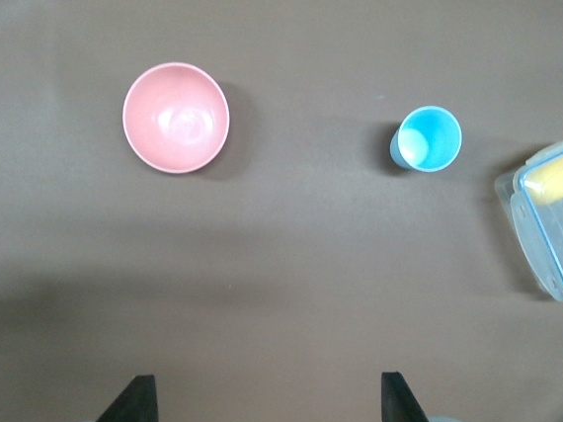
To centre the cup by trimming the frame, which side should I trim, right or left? Left
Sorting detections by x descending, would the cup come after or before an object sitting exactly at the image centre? Before
